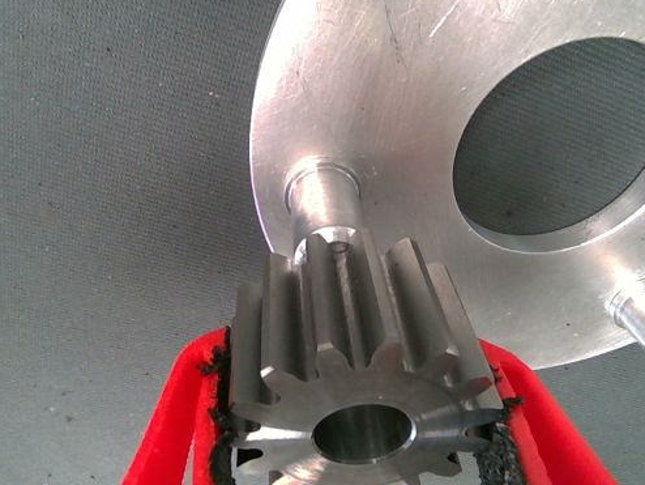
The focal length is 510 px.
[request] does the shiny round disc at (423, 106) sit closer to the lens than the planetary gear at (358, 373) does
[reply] no
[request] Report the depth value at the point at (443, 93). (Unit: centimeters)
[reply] about 10.3 cm
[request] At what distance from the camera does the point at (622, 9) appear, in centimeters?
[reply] about 9.8 cm
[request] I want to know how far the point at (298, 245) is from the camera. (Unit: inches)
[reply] about 3.9 in
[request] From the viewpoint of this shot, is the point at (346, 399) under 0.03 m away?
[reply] no
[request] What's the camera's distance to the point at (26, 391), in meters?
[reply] about 0.149 m
